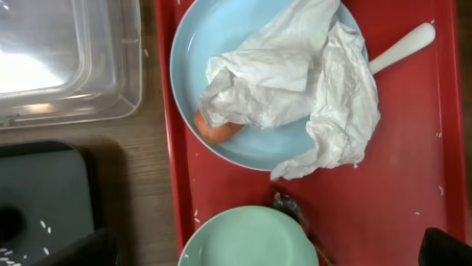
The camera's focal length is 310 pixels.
For the pale blue plate seen at column 240, row 4 versus the mint-green bowl seen at column 248, row 261 in the camera frame, the vertical direction is up.
Decreasing the gripper's distance from the pale blue plate seen at column 240, row 4 requires a lateral move to the left.
Horizontal direction the mint-green bowl seen at column 248, row 261 must be moved in the image to align with the gripper: right.
